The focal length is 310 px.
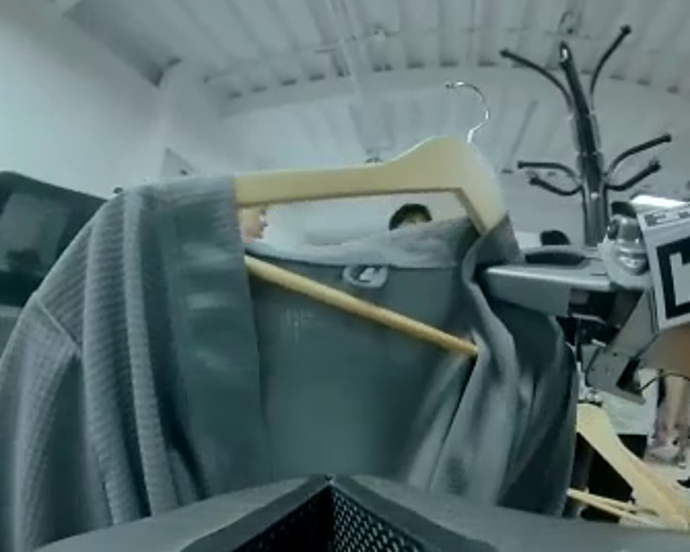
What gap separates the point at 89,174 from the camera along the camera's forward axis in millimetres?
1357

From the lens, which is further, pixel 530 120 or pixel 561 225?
pixel 561 225

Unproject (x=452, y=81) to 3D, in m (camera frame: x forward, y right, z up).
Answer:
(1.902, 0.726, 1.306)

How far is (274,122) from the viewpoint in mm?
2627

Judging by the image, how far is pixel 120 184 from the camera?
61.31 inches

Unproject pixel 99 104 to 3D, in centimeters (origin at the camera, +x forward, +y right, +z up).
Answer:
(137.6, -136.8, 104.1)

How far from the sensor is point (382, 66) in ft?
6.478

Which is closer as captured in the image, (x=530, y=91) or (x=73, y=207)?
(x=73, y=207)

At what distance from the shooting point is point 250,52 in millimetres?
1842

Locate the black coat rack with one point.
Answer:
[588, 134]

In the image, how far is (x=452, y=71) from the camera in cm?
189.4

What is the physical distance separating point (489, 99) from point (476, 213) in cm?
246.9

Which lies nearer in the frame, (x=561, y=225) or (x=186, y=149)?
(x=186, y=149)

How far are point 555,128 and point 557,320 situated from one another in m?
2.858

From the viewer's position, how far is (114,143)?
149.7 centimetres

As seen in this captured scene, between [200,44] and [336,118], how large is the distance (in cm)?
123.3

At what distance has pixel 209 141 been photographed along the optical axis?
2.178 m

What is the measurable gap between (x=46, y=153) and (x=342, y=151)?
8.303 feet
